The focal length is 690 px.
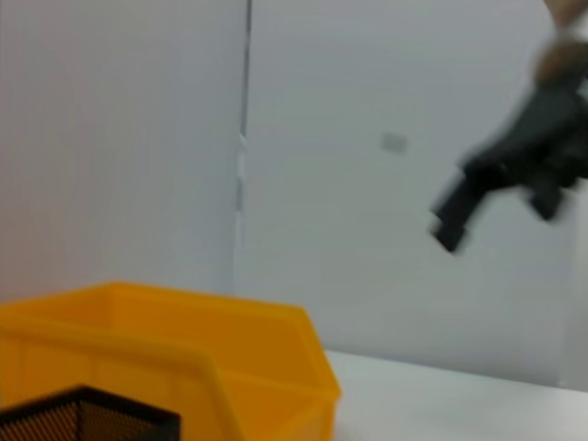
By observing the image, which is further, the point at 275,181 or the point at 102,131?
the point at 275,181

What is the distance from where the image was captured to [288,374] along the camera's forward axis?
20.21 inches

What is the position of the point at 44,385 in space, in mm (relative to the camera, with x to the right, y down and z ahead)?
(-165, 109, 453)

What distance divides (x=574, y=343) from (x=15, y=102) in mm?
2075

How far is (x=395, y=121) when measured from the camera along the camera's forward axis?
0.804 meters

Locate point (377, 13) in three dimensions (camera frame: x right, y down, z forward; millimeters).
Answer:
(95, -239, 803)

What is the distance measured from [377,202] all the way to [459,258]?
0.373 feet

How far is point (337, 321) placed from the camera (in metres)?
0.842

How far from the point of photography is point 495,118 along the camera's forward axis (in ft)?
2.533

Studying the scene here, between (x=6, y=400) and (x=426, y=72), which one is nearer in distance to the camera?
(x=6, y=400)

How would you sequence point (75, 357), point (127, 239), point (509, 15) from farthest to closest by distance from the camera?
point (509, 15) > point (127, 239) > point (75, 357)

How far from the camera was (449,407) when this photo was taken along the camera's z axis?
0.666 metres

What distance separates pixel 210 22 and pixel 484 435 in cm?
51.3

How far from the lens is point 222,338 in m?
0.534

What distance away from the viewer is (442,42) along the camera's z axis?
78.3cm

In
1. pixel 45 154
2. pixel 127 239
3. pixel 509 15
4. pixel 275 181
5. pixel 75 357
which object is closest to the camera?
pixel 75 357

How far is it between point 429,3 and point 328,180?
228 mm

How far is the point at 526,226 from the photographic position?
770 mm

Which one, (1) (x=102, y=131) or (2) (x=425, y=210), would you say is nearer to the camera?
(1) (x=102, y=131)

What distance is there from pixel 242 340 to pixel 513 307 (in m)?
0.379

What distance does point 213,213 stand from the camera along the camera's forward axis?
0.816 meters

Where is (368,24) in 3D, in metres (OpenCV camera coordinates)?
(0.085, -0.227, 0.807)

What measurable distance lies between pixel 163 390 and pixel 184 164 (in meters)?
0.379
